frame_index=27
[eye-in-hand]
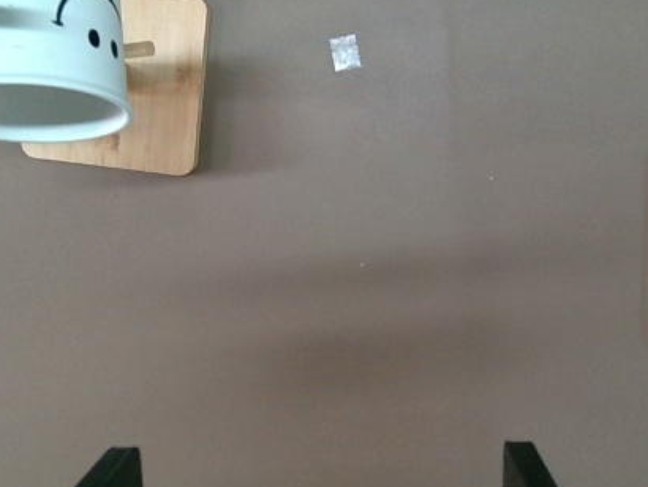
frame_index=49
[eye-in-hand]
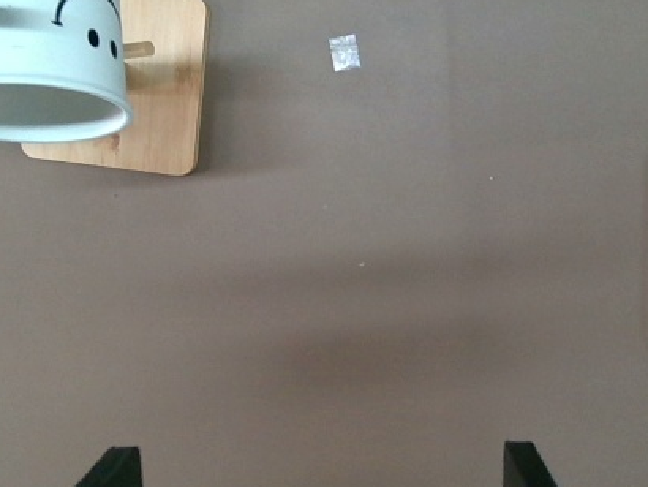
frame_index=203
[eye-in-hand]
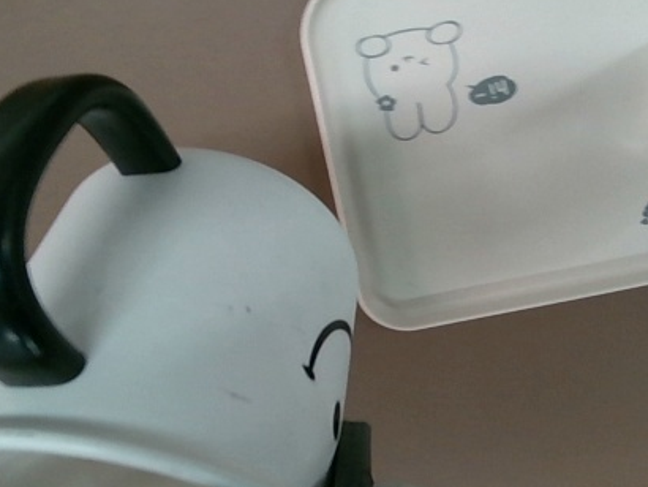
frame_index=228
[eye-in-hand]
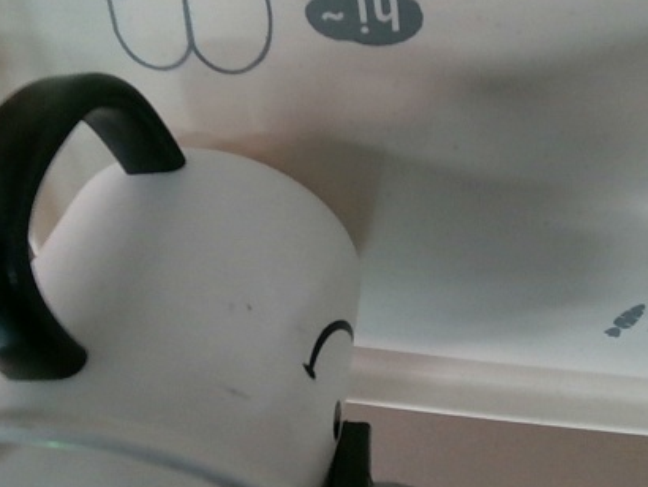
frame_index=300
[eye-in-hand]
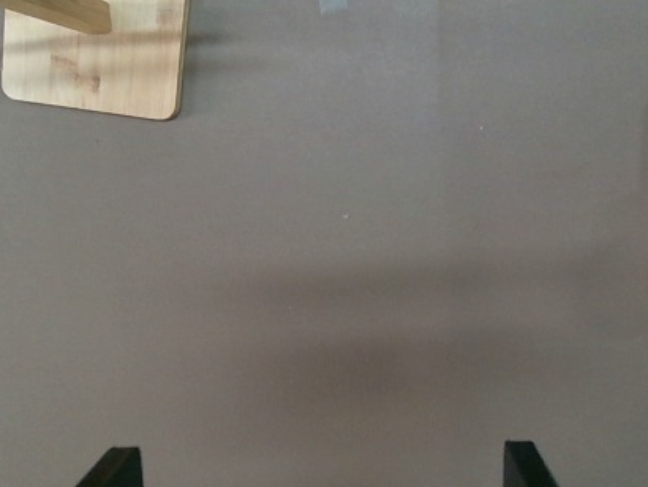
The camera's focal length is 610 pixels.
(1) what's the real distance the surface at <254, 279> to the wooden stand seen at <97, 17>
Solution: 26.4 cm
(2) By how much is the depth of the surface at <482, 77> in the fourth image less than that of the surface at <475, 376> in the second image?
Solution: 43.4 cm
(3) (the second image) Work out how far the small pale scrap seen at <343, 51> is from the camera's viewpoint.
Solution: 54.6 cm
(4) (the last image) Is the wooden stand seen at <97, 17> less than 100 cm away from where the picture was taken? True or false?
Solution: true
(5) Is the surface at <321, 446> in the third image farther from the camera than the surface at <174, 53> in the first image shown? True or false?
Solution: false
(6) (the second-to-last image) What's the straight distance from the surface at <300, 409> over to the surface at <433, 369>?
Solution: 10.8 cm
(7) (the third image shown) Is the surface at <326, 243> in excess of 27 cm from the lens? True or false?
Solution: false
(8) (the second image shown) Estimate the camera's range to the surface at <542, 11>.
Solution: 52.5 cm
